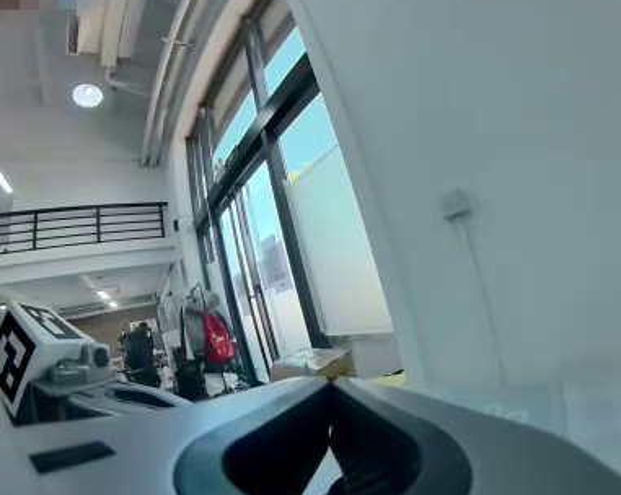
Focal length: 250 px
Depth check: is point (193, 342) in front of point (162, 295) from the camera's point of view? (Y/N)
Y

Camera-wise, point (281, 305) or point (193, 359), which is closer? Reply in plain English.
Point (281, 305) is closer to the camera.

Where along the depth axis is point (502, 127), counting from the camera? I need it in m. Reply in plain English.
Estimated at 0.58 metres.

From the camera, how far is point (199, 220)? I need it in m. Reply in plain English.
I'd say 3.63 metres.

